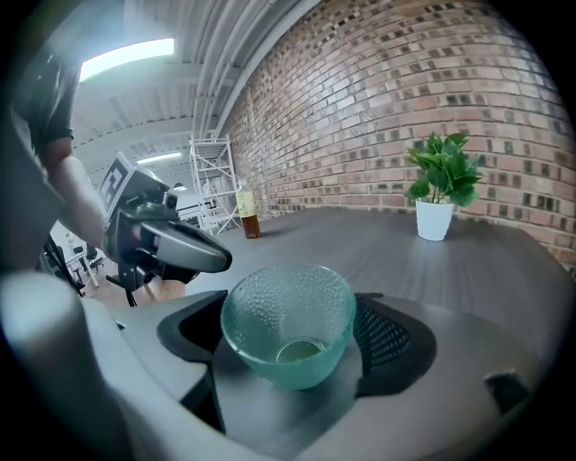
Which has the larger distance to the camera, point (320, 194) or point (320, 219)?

Looking at point (320, 194) and point (320, 219), the one further back is point (320, 194).

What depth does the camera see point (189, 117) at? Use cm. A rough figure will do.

Looking through the camera, point (189, 117) is about 209 cm away.

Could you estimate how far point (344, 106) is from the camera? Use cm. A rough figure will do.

The camera depth at point (344, 106) is 55 cm.

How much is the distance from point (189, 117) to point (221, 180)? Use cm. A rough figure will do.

distance from point (189, 117) to point (221, 180) is roughly 169 cm

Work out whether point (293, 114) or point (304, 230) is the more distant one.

When point (293, 114) and point (304, 230) are compared by camera distance, the farther is point (293, 114).

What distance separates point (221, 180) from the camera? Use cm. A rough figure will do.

The estimated depth of point (221, 180) from the camera is 276 cm.

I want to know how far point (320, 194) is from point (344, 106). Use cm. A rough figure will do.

The Euclidean distance from point (320, 194) to point (344, 106) measures 54 cm.

